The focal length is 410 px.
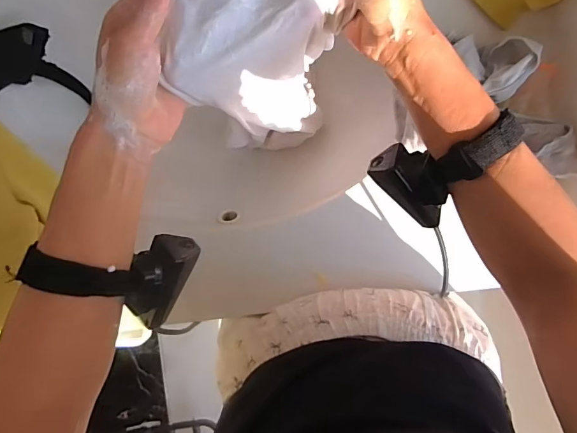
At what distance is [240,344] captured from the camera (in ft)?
1.48

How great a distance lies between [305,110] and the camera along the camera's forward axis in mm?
464

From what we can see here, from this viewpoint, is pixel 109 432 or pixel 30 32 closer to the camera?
pixel 30 32

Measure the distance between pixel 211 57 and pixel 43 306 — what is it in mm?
198

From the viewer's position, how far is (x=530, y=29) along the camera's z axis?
1.413 feet

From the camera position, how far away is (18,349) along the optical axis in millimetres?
279

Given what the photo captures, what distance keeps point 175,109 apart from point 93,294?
0.14 meters

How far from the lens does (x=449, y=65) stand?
258 mm

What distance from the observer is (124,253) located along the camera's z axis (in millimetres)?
302

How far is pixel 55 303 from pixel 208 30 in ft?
0.68

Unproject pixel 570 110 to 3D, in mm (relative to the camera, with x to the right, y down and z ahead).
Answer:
(298, -113, 395)

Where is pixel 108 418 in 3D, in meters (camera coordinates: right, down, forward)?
(-0.556, 0.621, 1.407)

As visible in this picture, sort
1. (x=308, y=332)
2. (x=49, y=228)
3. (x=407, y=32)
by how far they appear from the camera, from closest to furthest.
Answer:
(x=407, y=32)
(x=49, y=228)
(x=308, y=332)

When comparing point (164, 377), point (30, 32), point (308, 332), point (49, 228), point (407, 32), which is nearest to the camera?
point (407, 32)

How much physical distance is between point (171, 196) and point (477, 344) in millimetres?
377

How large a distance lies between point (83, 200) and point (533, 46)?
418 mm

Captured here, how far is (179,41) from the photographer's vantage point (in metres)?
0.28

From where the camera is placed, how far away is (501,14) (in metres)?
0.41

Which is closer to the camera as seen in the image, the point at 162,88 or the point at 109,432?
the point at 162,88

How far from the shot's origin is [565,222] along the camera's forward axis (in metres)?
0.27

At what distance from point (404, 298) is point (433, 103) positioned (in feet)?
0.72

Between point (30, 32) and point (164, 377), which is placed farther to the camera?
point (164, 377)

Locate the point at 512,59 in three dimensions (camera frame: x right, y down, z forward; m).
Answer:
(0.237, -0.166, 0.394)
